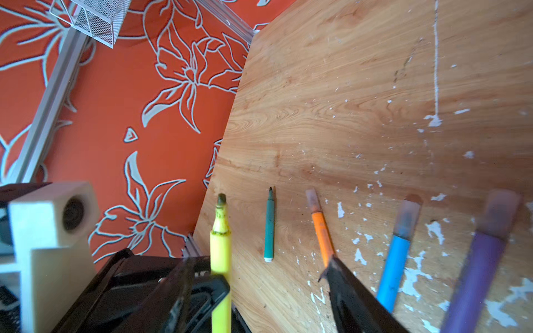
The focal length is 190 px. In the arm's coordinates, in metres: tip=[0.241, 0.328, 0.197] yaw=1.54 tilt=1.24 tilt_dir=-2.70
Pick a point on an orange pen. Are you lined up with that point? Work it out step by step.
Orange pen: at (321, 228)
Going straight down, the gripper lands at: (394, 271)
Offset right in the image ≈ -0.074 m
Offset up in the image ≈ 0.050 m
Image right, in the arm's axes = (cos(yaw), sin(yaw)) = (cos(1.54), sin(1.54)) = (0.031, 1.000)
Image up, in the arm's axes = (-sin(yaw), cos(yaw)) = (-1.000, 0.031)
Move = offset right · image right + offset up · image up = -0.074 · (0.031, 1.000) + 0.050 · (-1.000, 0.031) = (-0.052, -0.072) m
Target = tip + move = (0.241, 0.328) + (-0.052, -0.072) = (0.189, 0.256) m
Distance to move = √((-0.052)² + (-0.072)²) = 0.089 m
Lined up (within 0.02 m)? 0.089 ≥ 0.02, so no
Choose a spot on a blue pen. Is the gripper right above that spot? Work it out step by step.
Blue pen: at (409, 208)
Going straight down, the gripper lands at: (394, 271)
Offset right in the image ≈ 0.030 m
Offset up in the image ≈ 0.051 m
Image right, in the arm's axes = (cos(yaw), sin(yaw)) = (cos(1.54), sin(1.54)) = (0.031, 1.000)
Image up, in the arm's axes = (-sin(yaw), cos(yaw)) = (-1.000, 0.031)
Move = offset right · image right + offset up · image up = 0.030 · (0.031, 1.000) + 0.051 · (-1.000, 0.031) = (-0.050, 0.032) m
Target = tip + move = (0.241, 0.328) + (-0.050, 0.032) = (0.191, 0.360) m
Distance to move = √((-0.050)² + 0.032²) = 0.059 m
Lined up (within 0.02 m)? 0.059 ≥ 0.02, so no
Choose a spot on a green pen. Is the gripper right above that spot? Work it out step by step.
Green pen: at (269, 226)
Going straight down, the gripper lands at: (394, 271)
Offset right in the image ≈ -0.179 m
Offset up in the image ≈ 0.072 m
Image right, in the arm's axes = (cos(yaw), sin(yaw)) = (cos(1.54), sin(1.54)) = (0.031, 1.000)
Image up, in the arm's axes = (-sin(yaw), cos(yaw)) = (-1.000, 0.031)
Move = offset right · image right + offset up · image up = -0.179 · (0.031, 1.000) + 0.072 · (-1.000, 0.031) = (-0.078, -0.177) m
Target = tip + move = (0.241, 0.328) + (-0.078, -0.177) = (0.163, 0.151) m
Distance to move = √((-0.078)² + (-0.177)²) = 0.193 m
Lined up (within 0.02 m)? 0.193 ≥ 0.02, so no
